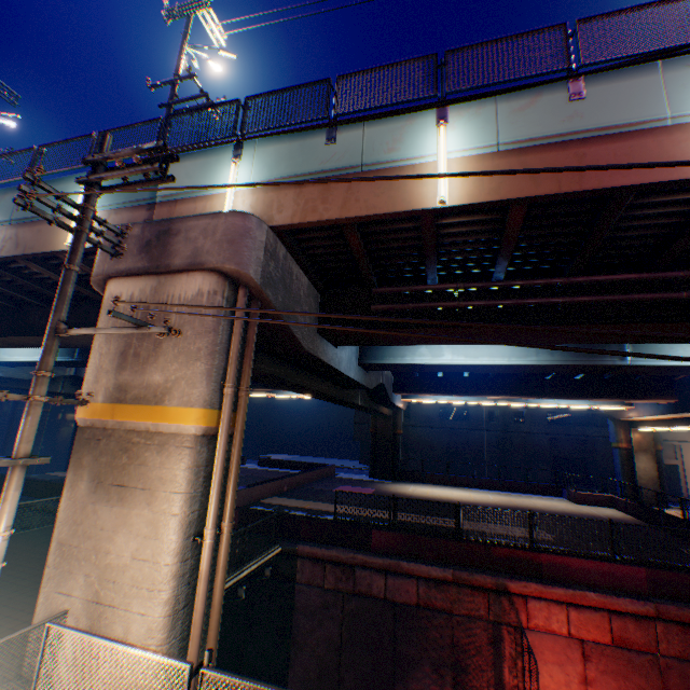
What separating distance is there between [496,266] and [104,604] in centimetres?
1084

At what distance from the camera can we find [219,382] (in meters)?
6.95

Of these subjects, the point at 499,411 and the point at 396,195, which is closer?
the point at 396,195

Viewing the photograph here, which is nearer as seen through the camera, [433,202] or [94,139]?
[433,202]

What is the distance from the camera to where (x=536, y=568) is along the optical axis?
1202 cm

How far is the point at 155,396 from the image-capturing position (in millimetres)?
6809

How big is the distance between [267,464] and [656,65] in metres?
39.9

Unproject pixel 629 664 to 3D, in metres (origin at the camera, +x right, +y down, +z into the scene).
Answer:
(8.79, 9.90, 10.68)

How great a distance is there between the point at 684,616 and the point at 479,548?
5842 mm

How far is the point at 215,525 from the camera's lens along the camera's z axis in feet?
21.0

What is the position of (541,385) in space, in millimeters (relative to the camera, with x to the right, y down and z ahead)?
(13491, 2772, 23656)

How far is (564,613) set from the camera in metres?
11.4

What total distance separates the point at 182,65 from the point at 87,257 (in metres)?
7.11

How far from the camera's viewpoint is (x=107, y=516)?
651cm

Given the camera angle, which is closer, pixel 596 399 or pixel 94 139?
pixel 94 139

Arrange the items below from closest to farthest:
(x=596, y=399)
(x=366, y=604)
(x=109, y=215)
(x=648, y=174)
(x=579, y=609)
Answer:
(x=648, y=174) → (x=109, y=215) → (x=579, y=609) → (x=366, y=604) → (x=596, y=399)

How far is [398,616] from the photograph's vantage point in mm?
12641

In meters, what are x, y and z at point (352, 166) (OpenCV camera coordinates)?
(0.16, -4.01, 7.75)

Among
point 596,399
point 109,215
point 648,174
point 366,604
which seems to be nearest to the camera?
point 648,174

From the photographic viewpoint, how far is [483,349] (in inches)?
573

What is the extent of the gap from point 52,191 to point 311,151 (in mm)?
5153

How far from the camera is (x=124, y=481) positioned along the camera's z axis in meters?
6.60

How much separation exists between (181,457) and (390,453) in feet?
100
